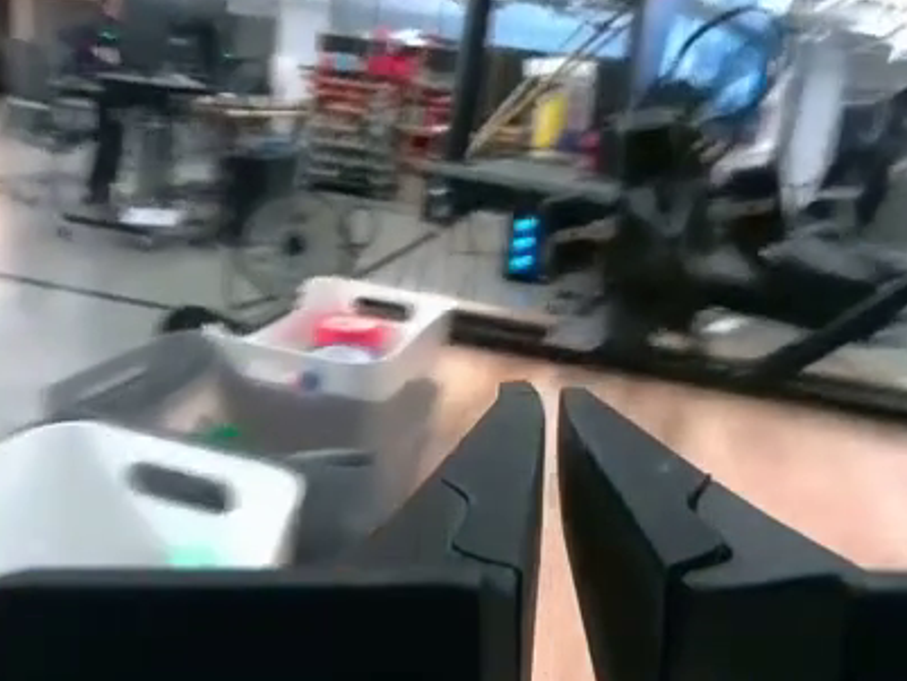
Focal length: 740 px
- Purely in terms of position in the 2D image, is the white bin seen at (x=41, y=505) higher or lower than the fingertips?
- Lower
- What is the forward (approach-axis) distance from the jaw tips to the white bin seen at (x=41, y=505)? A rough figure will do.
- Approx. 9 in
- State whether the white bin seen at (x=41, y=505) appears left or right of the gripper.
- Left
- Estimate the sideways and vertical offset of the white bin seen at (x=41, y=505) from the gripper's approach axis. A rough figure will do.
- 9 in left, then 7 in down
